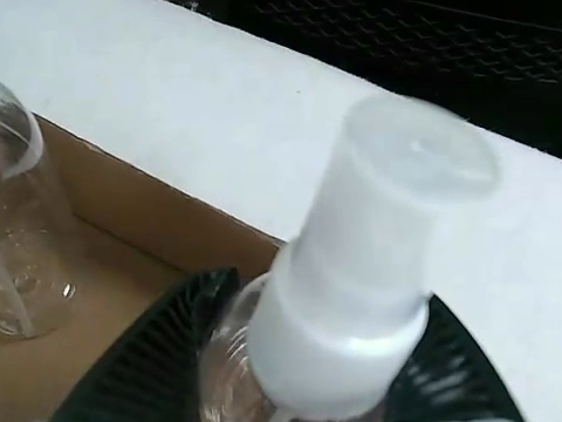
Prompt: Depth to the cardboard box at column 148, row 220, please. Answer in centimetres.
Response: 18.9cm

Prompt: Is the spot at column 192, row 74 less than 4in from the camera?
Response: no

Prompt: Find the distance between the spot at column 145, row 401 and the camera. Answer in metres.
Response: 0.087m

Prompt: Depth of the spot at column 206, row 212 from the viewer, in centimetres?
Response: 17.0cm

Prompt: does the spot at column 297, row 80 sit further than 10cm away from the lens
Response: yes

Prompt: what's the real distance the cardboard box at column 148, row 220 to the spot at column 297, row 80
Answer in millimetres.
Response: 110mm

